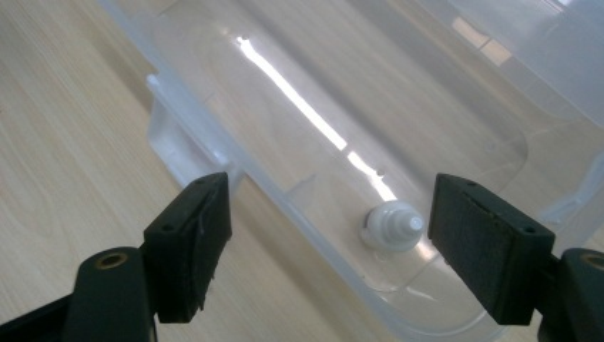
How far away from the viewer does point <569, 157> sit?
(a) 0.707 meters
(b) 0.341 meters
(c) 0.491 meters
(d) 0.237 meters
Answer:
d
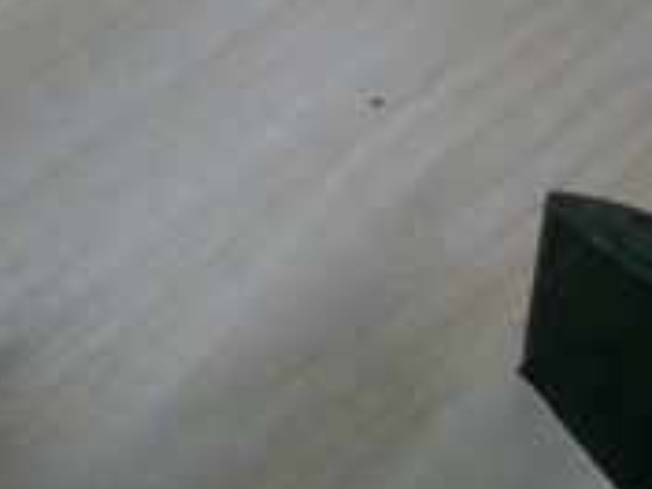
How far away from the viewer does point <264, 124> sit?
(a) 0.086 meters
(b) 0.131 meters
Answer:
b
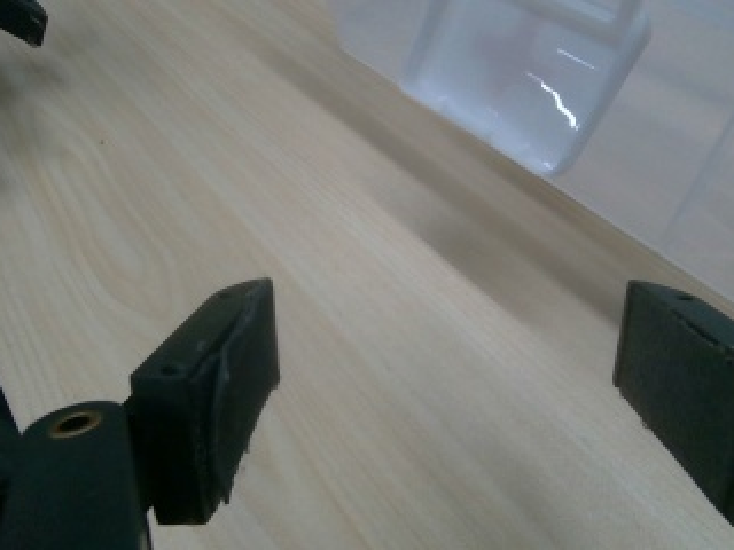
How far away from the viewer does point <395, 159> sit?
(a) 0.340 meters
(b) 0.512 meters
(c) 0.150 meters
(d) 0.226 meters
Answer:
d
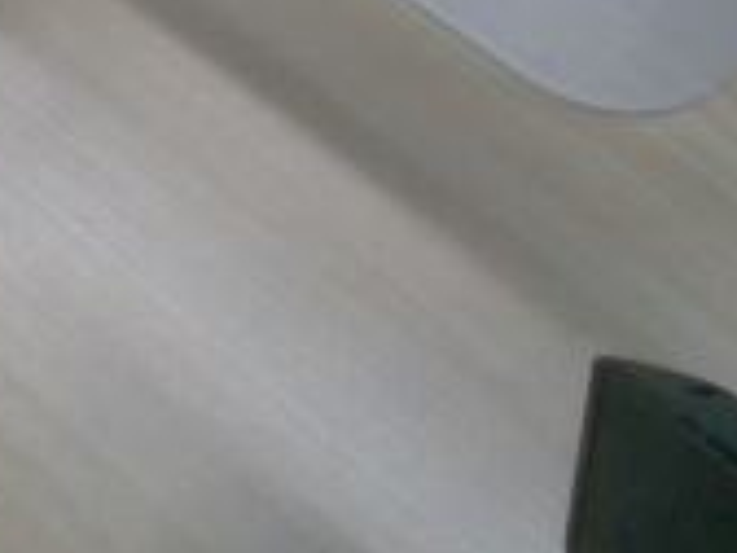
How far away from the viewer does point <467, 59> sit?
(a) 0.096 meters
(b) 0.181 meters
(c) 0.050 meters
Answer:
b
